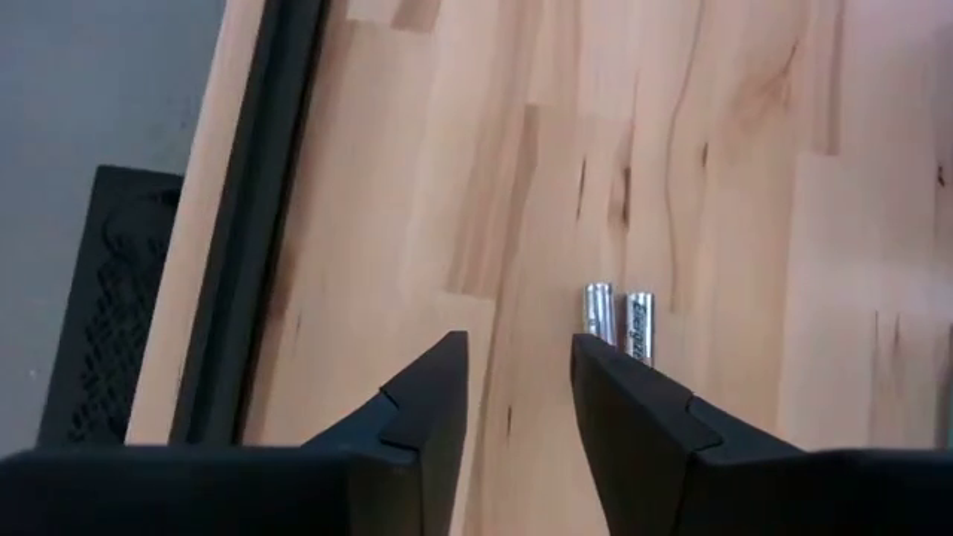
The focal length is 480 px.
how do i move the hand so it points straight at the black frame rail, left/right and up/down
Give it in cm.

10.3 left, 0.9 up

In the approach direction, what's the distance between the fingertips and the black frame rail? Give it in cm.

8.8

